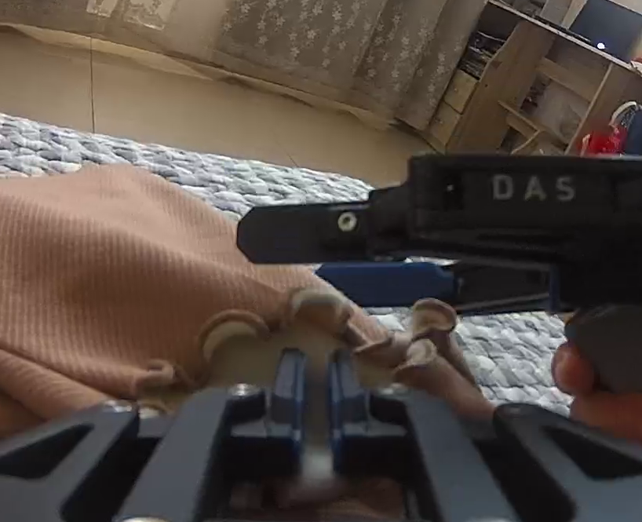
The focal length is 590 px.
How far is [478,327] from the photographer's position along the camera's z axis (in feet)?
1.384

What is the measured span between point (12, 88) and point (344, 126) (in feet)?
4.148

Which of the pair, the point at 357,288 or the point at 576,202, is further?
the point at 357,288

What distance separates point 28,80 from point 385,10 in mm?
1417

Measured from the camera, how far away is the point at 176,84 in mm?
1894

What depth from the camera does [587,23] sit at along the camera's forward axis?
223.7 cm

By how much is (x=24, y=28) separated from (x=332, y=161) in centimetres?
115.7

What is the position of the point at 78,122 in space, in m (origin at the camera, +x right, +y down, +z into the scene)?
(-0.614, -0.344, 1.372)

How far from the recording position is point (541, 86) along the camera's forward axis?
7.863ft

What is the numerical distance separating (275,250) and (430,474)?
115 mm

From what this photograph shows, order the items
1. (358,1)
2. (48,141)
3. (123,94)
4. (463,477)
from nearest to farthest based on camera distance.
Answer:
(463,477) → (48,141) → (123,94) → (358,1)

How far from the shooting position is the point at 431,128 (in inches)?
98.95

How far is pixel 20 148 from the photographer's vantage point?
1.214 ft

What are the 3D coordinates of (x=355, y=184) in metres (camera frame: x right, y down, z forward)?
(0.034, -0.077, 0.585)

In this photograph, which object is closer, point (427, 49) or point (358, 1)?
point (358, 1)

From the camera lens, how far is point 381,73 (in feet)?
7.604

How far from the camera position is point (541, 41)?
90.29 inches

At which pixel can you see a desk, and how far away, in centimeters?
(577, 73), 216.7 centimeters
